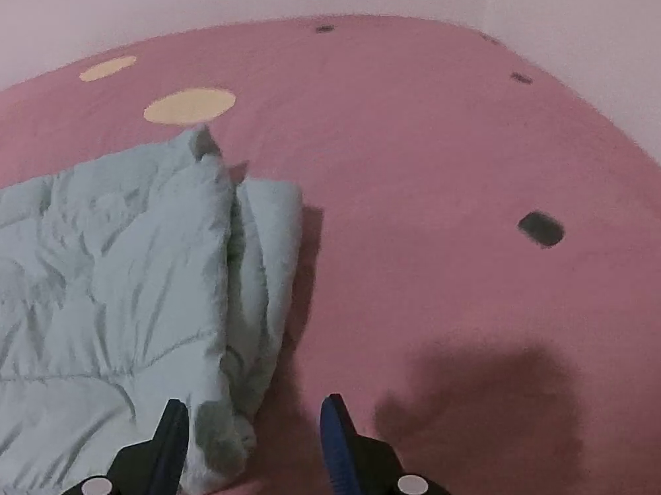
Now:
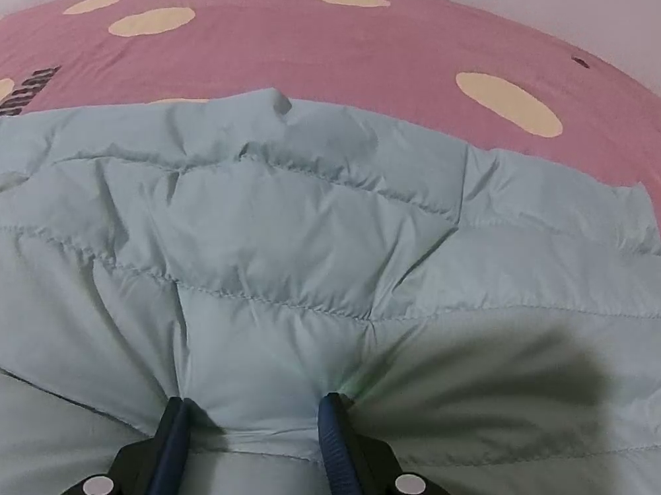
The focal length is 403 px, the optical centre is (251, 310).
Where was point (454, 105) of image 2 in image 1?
[126, 133]
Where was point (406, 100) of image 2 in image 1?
[92, 146]
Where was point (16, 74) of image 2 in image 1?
out of view
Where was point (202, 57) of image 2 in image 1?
out of view
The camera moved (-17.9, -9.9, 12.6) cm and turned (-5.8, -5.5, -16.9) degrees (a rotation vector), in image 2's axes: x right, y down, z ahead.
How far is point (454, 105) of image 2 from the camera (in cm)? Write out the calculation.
In image 1: (126, 133)
Lens distortion: too large to triangulate
Estimated depth ≈ 24.0 cm
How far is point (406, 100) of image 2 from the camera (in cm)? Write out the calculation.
In image 1: (92, 146)
Lens distortion: too large to triangulate
Estimated depth ≈ 24.0 cm
